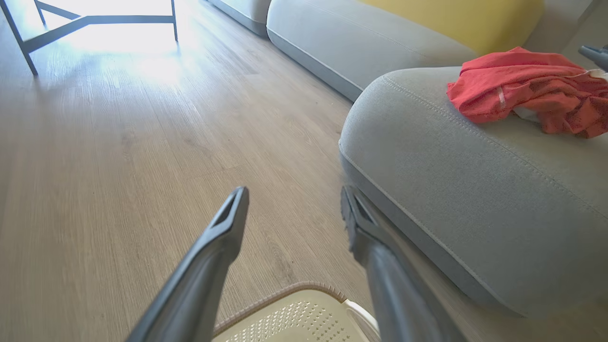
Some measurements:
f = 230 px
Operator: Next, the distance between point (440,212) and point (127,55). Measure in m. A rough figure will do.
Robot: From point (440,212) to point (127,55) it is 1.41 meters.
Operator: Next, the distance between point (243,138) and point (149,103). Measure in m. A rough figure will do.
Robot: From point (243,138) to point (149,103) it is 0.38 meters.
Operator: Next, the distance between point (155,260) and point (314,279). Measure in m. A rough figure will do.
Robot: From point (155,260) to point (314,279) it is 0.33 meters.
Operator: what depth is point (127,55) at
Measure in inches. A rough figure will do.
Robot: Point (127,55) lies at roughly 43 inches from the camera.
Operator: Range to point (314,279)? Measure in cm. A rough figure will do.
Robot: The z-distance from the camera to point (314,279) is 50 centimeters.
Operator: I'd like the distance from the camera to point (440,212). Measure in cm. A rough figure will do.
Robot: Point (440,212) has a depth from the camera of 47 centimeters.
